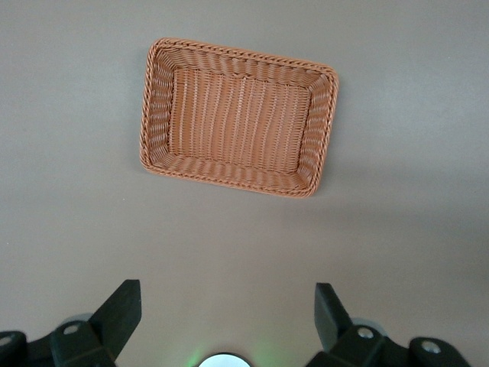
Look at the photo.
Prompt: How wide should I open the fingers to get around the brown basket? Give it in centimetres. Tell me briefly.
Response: For the brown basket, the width is 24.4 centimeters.

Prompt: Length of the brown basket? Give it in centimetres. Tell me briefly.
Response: Measured along its longest side, the brown basket is about 34.4 centimeters.

